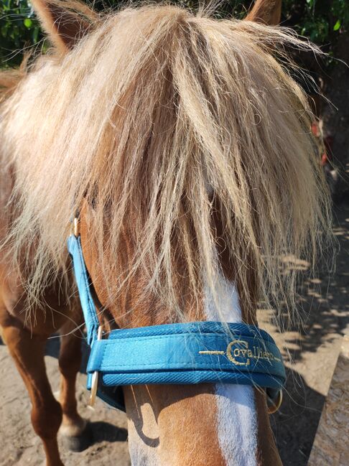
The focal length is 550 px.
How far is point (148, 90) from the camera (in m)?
0.481
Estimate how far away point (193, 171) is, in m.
0.465
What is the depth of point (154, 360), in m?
0.444
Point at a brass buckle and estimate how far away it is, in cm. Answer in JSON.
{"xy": [95, 376], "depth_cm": 47.8}
